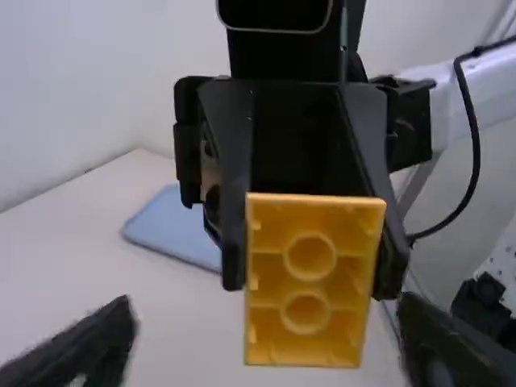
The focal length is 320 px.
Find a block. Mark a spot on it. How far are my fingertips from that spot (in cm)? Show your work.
Where the fingertips would meet: pixel (266, 310), depth ≈ 9.5 cm
Block: pixel (310, 282), depth ≈ 6.9 cm
Ahead = object depth - fingertip depth = 6.9 - 9.5 = -2.6 cm
Right of the fingertips ≈ 1.0 cm
Down from the fingertips ≈ -1.5 cm
Total distance = √(ahead² + right² + down²) = √((-2.6)² + 1.0² + (-1.5)²) = 3.2 cm
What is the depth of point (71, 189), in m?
0.613
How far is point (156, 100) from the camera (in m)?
0.839
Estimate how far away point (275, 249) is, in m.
0.066
